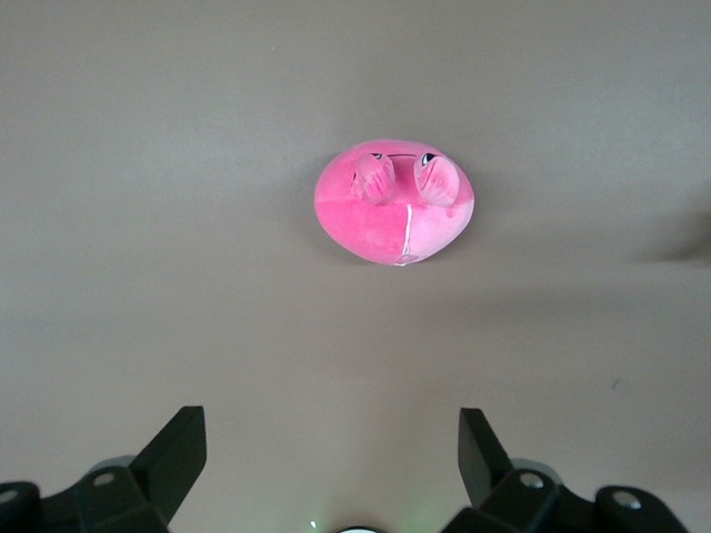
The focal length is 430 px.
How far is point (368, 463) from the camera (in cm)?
67.0
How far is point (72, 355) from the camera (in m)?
0.663
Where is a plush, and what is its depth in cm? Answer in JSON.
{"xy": [393, 200], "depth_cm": 46.1}
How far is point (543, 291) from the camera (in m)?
0.605
